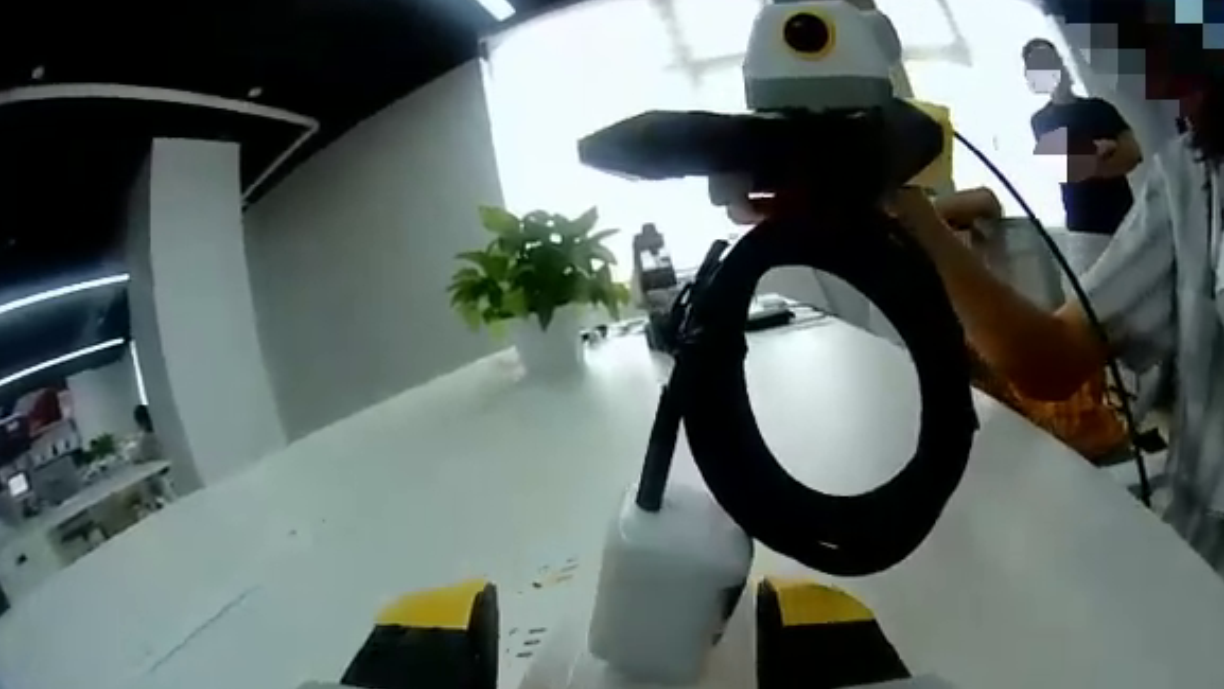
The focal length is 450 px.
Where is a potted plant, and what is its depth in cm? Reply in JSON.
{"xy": [544, 268], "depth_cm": 83.3}
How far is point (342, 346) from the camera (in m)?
2.67
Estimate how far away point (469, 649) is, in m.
0.07
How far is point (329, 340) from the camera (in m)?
2.68
